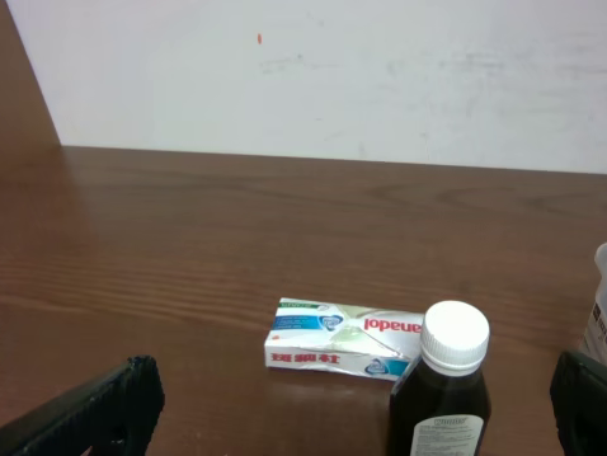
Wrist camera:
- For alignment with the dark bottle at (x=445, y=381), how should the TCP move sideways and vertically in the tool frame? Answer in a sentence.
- The move is 4.5 cm to the right and 7.3 cm down.
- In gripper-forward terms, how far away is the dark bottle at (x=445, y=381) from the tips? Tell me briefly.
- Estimated 6.7 cm.
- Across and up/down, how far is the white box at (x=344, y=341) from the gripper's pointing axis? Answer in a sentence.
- The alignment correction needed for the white box at (x=344, y=341) in the gripper frame is 0.1 cm to the left and 12.1 cm down.
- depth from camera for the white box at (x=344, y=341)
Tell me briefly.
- 28.1 cm, roughly.
